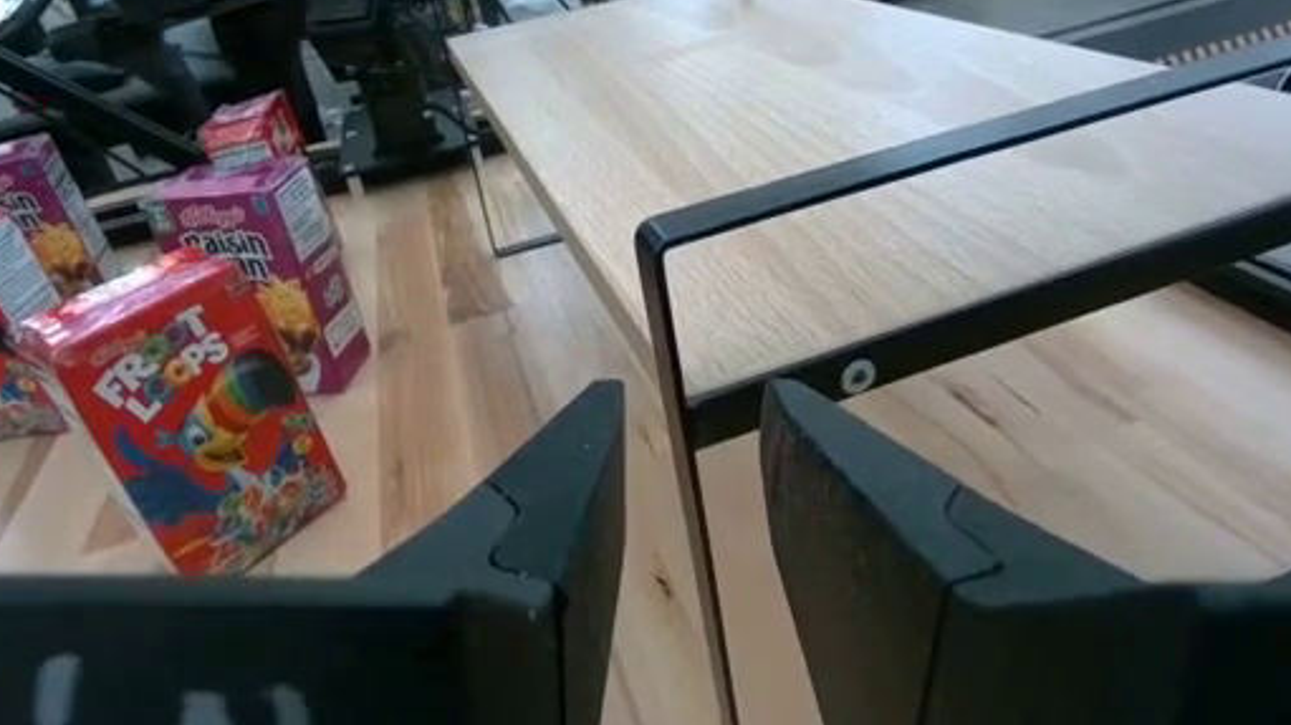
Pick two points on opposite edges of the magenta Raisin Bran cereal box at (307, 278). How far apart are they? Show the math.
True size: about 12.6 cm
Opposite edges: (195, 170), (368, 337)
Size in pixels = sqrt((368 - 195)^2 + (337 - 170)^2) = 240 px
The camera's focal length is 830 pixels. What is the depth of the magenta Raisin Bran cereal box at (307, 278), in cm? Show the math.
Depth = focal length * true size / size in pixels = 830 * 12.6 / 240 = 43.6 cm
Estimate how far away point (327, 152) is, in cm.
79.0
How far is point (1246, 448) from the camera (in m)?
0.31
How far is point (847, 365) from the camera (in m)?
0.16
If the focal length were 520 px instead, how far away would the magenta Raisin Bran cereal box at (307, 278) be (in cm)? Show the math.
Depth = focal length * true size / size in pixels = 520 * 12.6 / 240 = 27.3 cm
